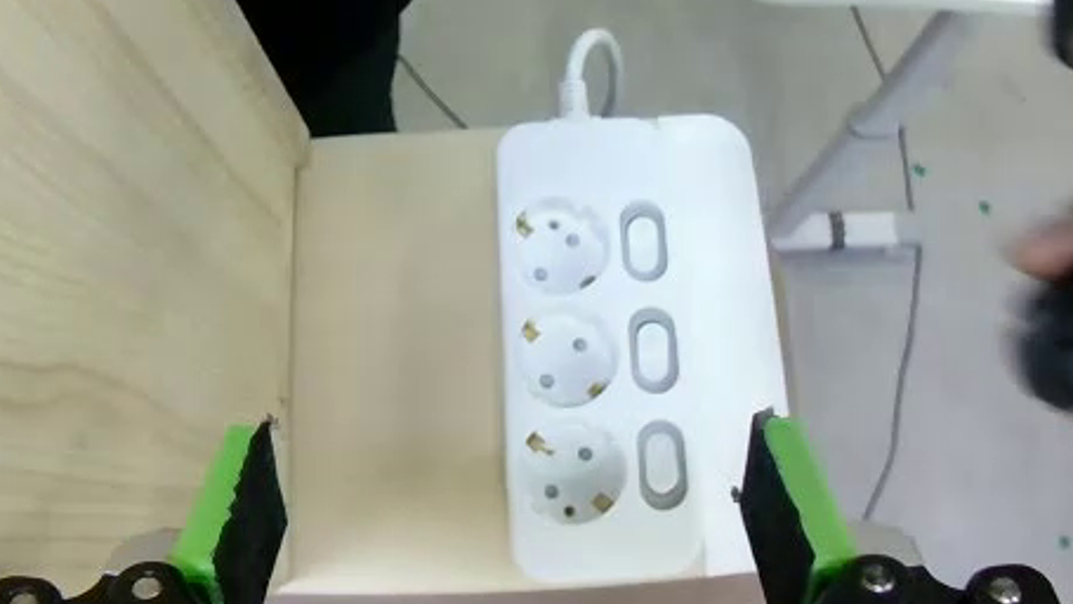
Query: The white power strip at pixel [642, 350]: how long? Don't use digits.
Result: Seventeen centimetres.
